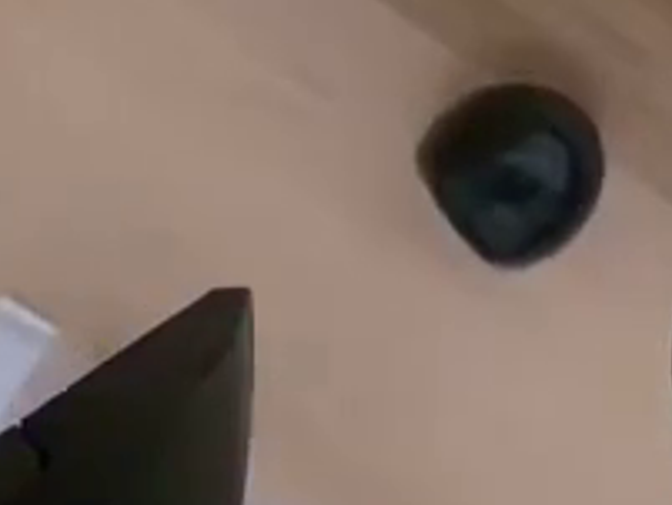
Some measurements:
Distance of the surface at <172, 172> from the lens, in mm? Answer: Roughly 183 mm from the viewpoint.
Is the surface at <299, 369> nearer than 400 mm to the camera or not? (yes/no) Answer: yes
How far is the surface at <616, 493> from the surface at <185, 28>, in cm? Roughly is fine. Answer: Close to 11 cm.
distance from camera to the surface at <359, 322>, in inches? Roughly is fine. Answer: I'd estimate 7 in.
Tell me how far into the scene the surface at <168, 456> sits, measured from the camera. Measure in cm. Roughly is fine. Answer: Estimated at 8 cm.
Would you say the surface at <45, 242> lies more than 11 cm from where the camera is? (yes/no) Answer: yes
